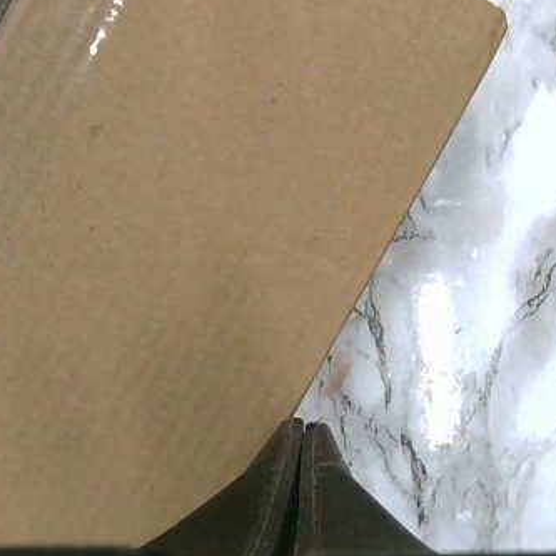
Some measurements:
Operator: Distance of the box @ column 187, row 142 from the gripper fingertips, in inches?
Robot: 3 in.
